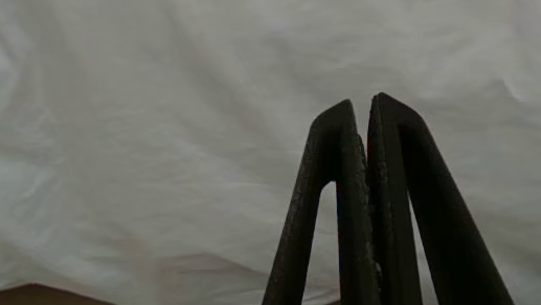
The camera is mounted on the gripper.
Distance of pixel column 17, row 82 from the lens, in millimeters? roughly 458 millimeters
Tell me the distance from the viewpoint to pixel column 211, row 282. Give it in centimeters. roughly 51.3 centimeters
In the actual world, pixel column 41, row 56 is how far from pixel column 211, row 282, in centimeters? roughly 19.9 centimeters
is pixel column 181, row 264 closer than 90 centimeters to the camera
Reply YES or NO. YES
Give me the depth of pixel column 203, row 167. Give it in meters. roughly 0.445 meters
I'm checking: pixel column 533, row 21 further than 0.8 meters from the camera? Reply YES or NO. NO
